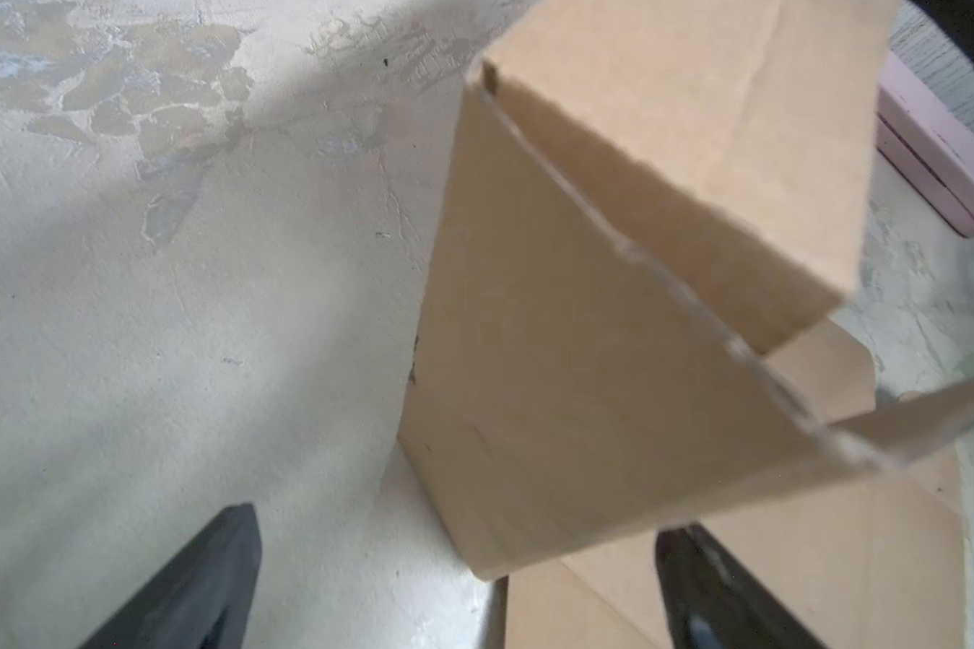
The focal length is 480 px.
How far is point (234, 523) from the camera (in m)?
0.087
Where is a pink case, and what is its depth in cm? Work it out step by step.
Location: (935, 151)
Endpoints: (909, 181), (964, 126)
Size in pixels = sqrt((964 - 909)^2 + (181 - 126)^2) = 78 px
Actual size: about 6.2 cm
Distance from the camera = focal length * actual size / size in pixels = 480 * 6.2 / 78 = 38.2 cm
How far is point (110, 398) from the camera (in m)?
0.159
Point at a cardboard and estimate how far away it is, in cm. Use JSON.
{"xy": [650, 235], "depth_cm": 5.9}
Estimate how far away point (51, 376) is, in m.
0.157
